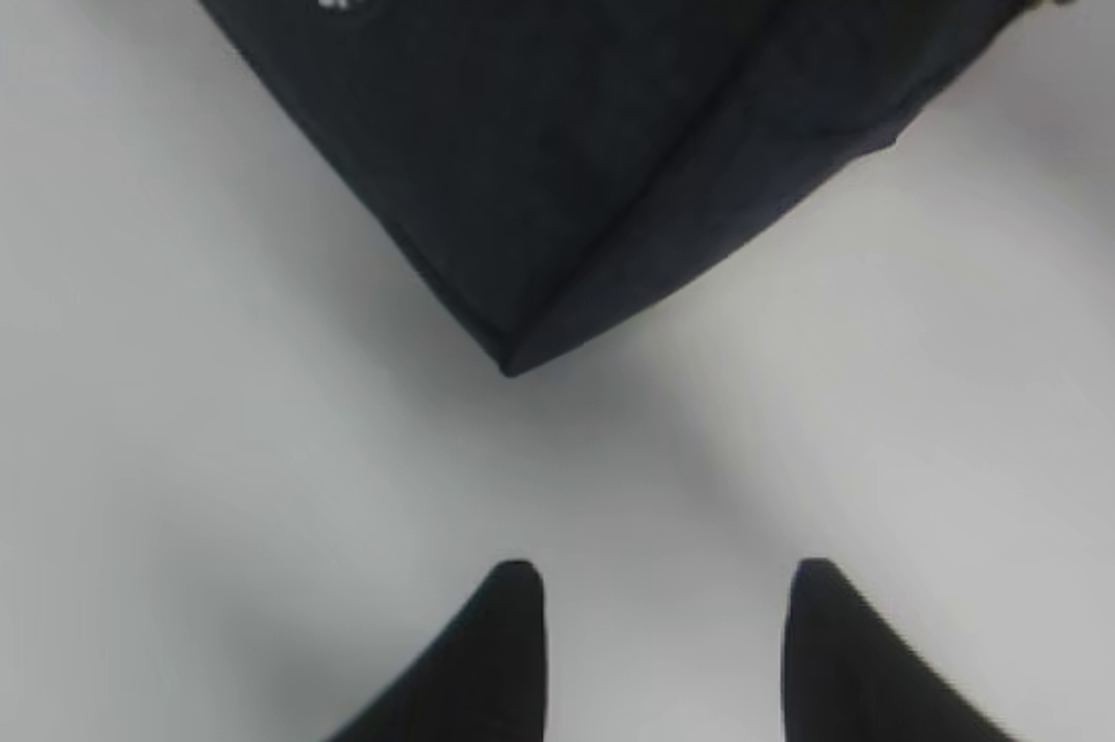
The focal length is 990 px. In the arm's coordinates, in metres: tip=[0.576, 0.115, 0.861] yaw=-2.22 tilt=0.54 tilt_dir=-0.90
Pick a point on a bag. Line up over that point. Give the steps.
Bag: at (574, 106)
Going straight down, the gripper lands at: (595, 585)
Error right in the picture ≈ -0.013 m
Error up in the picture ≈ 0.068 m
Picture right, in the arm's axes = (cos(yaw), sin(yaw)) = (cos(-2.22), sin(-2.22)) = (-0.605, -0.797)
Picture up, in the arm's axes = (-sin(yaw), cos(yaw)) = (0.797, -0.605)
Move = error right × picture right + error up × picture up = -0.013 × (-0.605, -0.797) + 0.068 × (0.797, -0.605) = (0.062, -0.031) m
Target = tip + move = (0.576, 0.115) + (0.062, -0.031) = (0.638, 0.084) m
Distance to move = √(0.062² + (-0.031)²) = 0.069 m
Already lined up (within 0.02 m)? 0.069 ≥ 0.02, so no
